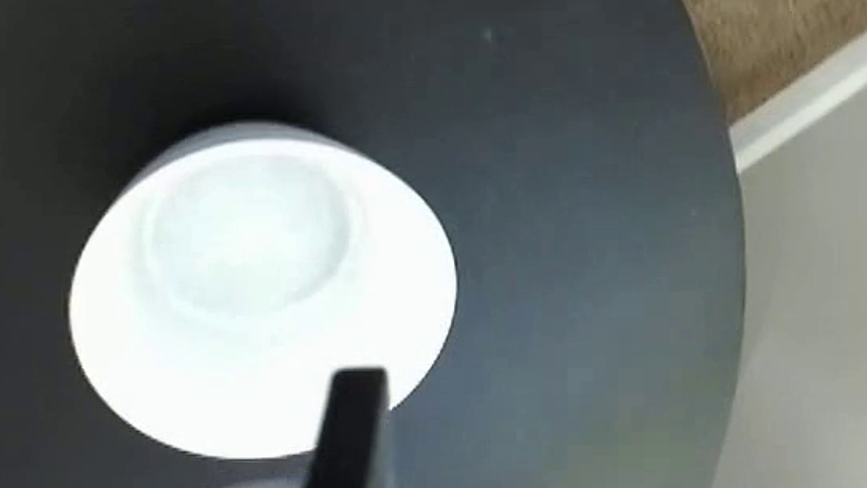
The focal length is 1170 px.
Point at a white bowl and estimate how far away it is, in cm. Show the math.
Position in the image: (268, 262)
Edges: (102, 219), (421, 378)
Size in pixels = √((421 − 102)² + (378 − 219)²) = 356 px
Physical size ≈ 16.1 cm
Distance from the camera = focal length × physical size ÷ size in pixels = 1170 × 16.1 ÷ 356 = 52.9 cm
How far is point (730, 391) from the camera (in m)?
0.692
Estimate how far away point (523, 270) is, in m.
0.613
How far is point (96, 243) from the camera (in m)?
0.487
